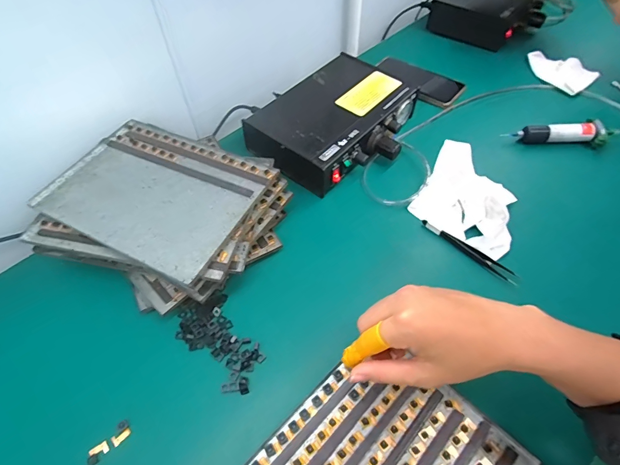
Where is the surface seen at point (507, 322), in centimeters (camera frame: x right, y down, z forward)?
(14.0, 6.3, 26.2)

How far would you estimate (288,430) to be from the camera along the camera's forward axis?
0.341 m

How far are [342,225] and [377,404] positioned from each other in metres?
0.233

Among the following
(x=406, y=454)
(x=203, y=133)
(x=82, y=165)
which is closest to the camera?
(x=406, y=454)

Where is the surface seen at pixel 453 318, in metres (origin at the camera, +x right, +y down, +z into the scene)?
(0.101, 0.060, 0.262)

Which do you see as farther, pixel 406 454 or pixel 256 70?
pixel 256 70

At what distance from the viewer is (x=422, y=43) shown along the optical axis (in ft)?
2.665

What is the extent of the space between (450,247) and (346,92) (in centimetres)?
28.0

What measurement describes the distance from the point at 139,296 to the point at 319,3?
61.9cm

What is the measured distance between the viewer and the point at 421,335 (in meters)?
0.257

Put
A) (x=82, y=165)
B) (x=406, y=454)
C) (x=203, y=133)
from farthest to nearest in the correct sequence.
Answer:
(x=203, y=133) > (x=82, y=165) > (x=406, y=454)

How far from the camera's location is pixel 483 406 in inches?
13.82

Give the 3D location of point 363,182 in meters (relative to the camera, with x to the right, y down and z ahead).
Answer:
(0.076, -0.072, 0.525)

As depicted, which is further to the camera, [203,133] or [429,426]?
[203,133]

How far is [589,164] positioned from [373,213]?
0.346 m

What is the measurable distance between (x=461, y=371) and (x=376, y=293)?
23.4 cm

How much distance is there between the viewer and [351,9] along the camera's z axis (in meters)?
0.724

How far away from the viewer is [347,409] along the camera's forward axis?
0.352 meters

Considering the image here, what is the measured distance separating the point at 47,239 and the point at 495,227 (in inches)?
21.15

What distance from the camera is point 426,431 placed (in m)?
0.339

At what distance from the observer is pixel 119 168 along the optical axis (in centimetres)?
47.4

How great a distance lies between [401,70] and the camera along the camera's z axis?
2.293 feet
